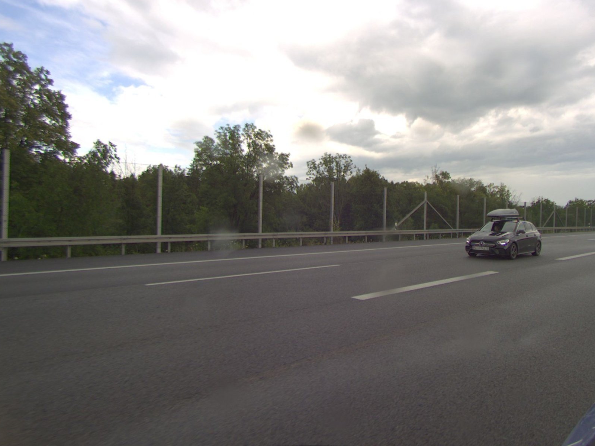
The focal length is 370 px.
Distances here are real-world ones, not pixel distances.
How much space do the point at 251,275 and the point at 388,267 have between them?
172 inches

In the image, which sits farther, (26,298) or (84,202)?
(84,202)

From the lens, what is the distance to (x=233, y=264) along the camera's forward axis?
12.2 m

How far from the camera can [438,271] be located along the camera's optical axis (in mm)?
10369

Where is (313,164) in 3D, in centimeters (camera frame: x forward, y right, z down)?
(7741, 338, -1197)

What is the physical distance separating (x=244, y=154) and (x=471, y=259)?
133ft

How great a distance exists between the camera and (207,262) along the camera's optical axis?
12429mm

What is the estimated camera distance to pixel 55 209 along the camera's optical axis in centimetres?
3207

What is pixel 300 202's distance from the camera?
6823cm

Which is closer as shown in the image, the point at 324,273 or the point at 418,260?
the point at 324,273

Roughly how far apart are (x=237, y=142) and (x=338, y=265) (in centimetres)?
3394

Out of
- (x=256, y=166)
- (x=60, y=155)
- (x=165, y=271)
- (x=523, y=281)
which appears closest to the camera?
(x=523, y=281)

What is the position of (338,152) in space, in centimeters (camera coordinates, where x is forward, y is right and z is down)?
(7565, 848, -1398)

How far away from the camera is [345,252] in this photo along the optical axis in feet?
53.4

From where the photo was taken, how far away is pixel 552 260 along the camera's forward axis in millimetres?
13268

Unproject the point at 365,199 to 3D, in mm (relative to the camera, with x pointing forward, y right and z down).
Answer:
(64283, 12004, -4063)

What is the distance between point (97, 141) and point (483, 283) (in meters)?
35.1

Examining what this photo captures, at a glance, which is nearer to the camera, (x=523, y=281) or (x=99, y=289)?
(x=99, y=289)

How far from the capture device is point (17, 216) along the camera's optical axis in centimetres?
2718

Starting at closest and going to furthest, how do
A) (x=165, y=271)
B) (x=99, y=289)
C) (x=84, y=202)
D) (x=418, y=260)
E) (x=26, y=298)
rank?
1. (x=26, y=298)
2. (x=99, y=289)
3. (x=165, y=271)
4. (x=418, y=260)
5. (x=84, y=202)

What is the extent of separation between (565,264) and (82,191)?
113 ft

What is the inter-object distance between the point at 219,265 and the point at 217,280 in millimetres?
2917

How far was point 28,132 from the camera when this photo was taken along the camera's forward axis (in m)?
31.8
